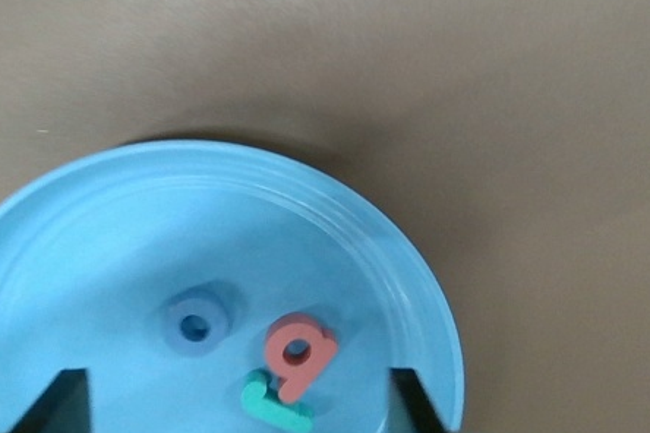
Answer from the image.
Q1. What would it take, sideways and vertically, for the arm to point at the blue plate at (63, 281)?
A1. 2.8 in left and 0.6 in up

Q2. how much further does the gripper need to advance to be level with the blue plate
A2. around 2.2 in

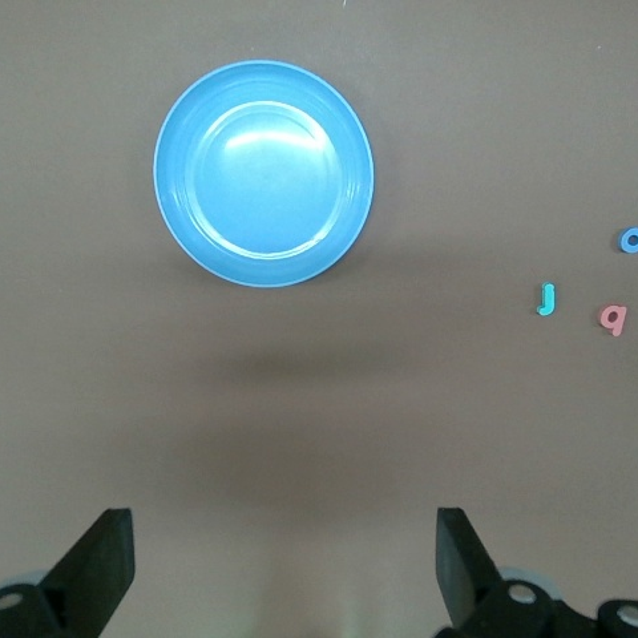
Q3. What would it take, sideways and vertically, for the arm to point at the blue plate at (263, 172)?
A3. 1.7 in left and 6.9 in up

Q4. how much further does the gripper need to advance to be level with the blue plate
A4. around 13.1 in

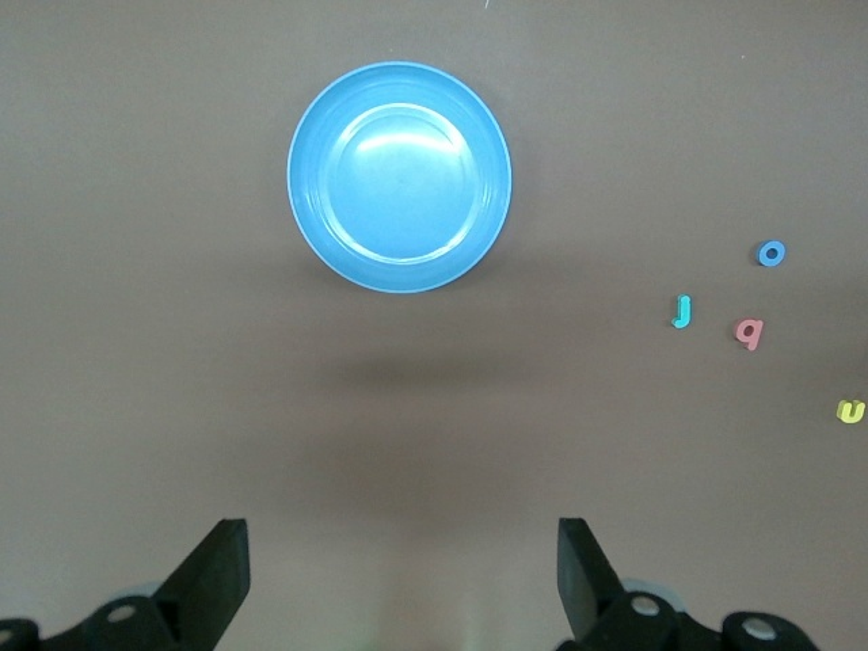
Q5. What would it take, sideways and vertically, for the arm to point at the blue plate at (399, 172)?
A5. 1.0 in left and 7.0 in up

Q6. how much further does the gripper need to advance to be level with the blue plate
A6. around 13.1 in

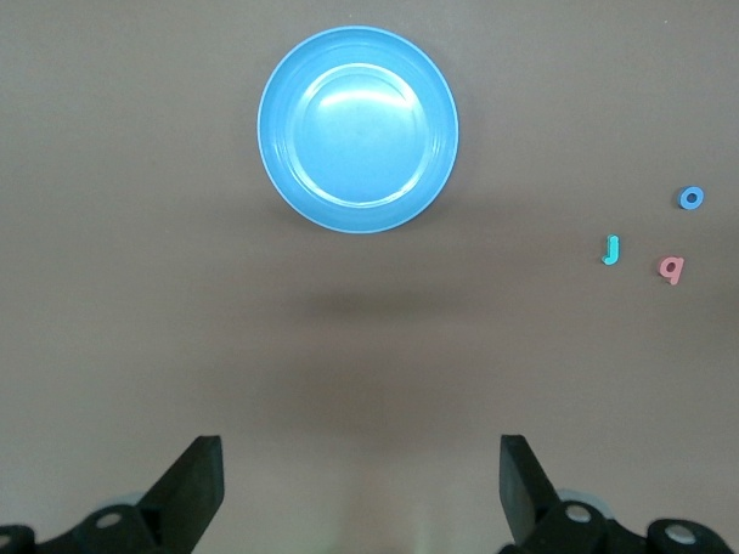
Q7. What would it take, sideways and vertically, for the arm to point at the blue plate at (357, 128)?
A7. 1.0 in left and 6.9 in up

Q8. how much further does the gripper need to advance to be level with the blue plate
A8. around 13.2 in

